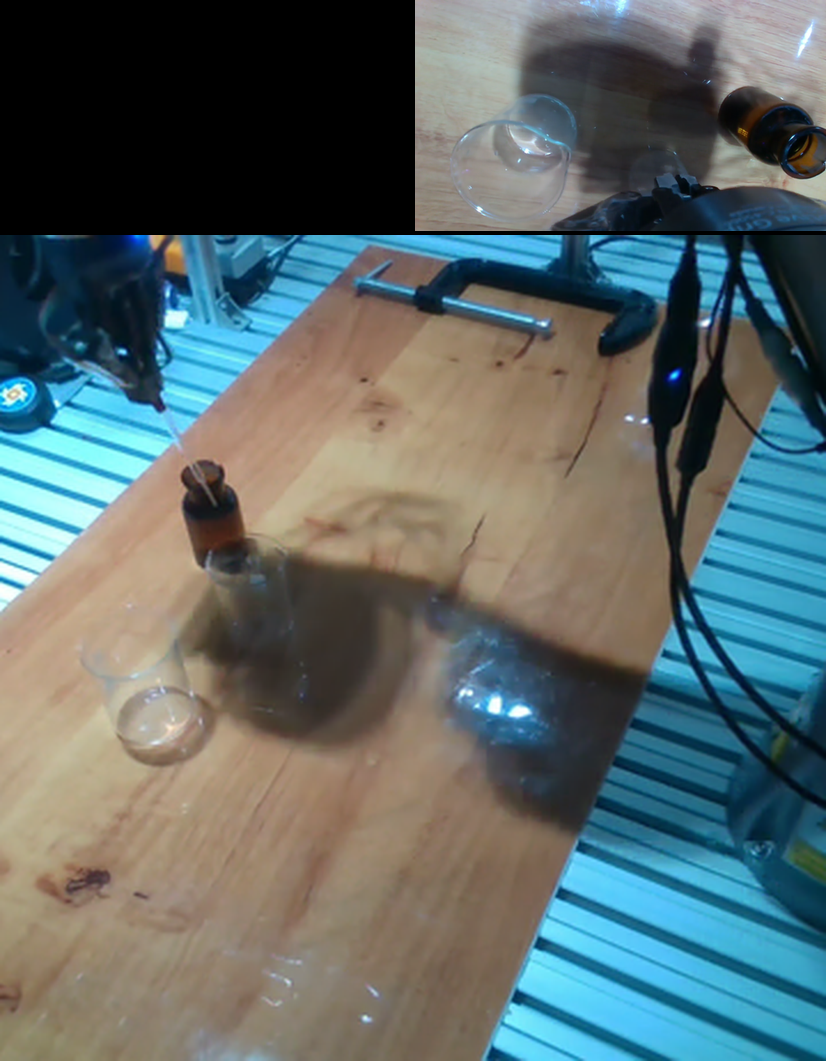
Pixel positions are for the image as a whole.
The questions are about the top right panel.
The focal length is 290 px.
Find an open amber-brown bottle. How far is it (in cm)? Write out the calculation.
Location: (770, 131)
Edge pixels: (760, 160), (790, 103)
Apparent size = √((790 − 760)² + (160 − 103)²) = 64 px
Actual size ≈ 5.2 cm
Depth = focal length × actual size / apparent size = 290 × 5.2 / 64 = 23.6 cm
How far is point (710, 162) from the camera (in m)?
0.326
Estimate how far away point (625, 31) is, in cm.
27.7
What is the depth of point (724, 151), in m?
0.323
